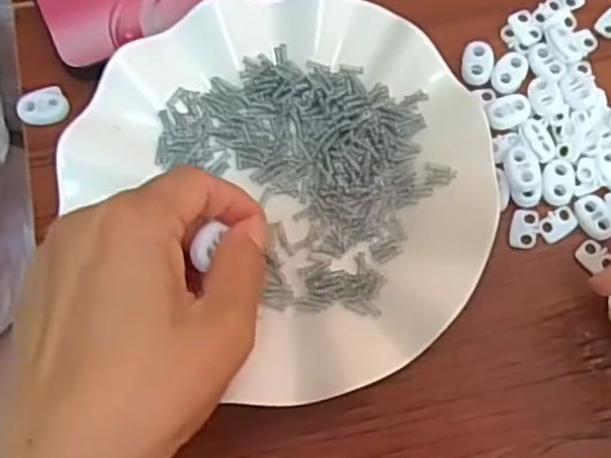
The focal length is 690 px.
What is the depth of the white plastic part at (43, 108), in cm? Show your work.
Edge pixels: (15, 107), (71, 106)
Real span ≈ 2.6 cm
Span in the image = sqrt((71 - 15)^2 + (107 - 106)^2) = 56 px
Depth = focal length * real span / span in the image = 690 * 2.6 / 56 = 32.0 cm
